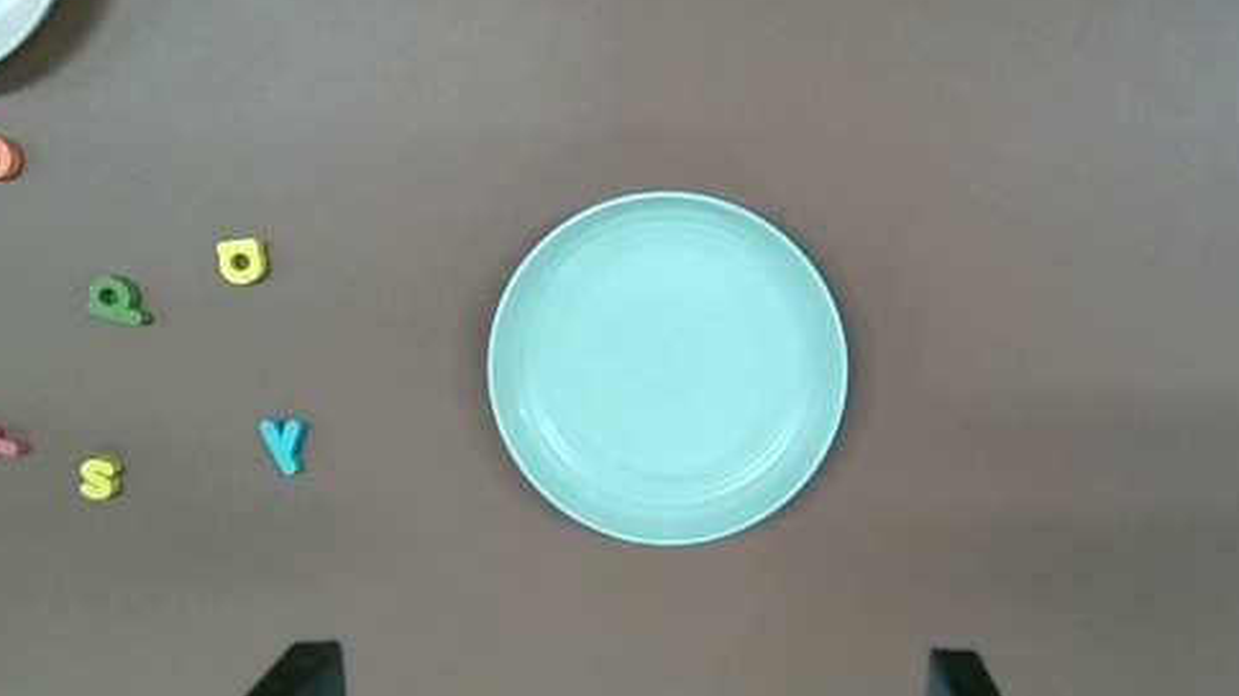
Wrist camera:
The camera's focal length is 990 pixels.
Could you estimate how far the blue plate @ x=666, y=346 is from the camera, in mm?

567 mm

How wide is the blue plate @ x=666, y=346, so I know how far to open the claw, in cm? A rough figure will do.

20 cm

